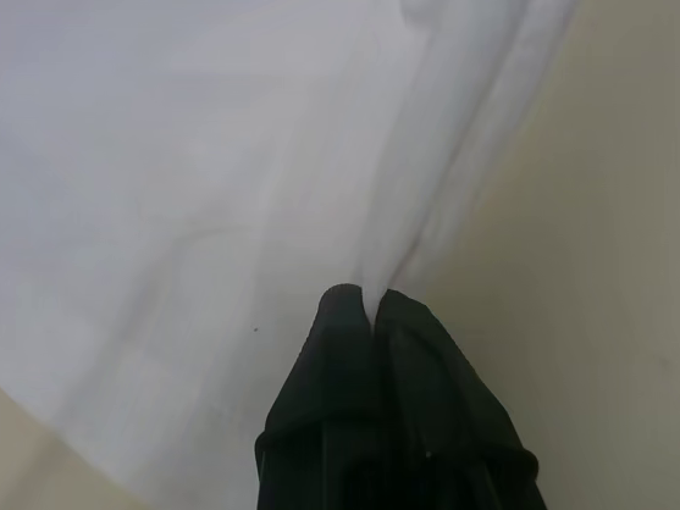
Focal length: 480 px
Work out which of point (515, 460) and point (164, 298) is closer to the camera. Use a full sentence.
The nearer to the camera, of point (515, 460) and point (164, 298), is point (515, 460).

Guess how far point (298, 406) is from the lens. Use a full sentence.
Point (298, 406) lies at roughly 6.3 cm from the camera.

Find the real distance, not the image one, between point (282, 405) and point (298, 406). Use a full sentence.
Point (298, 406) lies at a distance from point (282, 405) of about 0.4 cm.

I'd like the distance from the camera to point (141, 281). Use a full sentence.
Measured from the camera, point (141, 281) is 12.6 cm away.

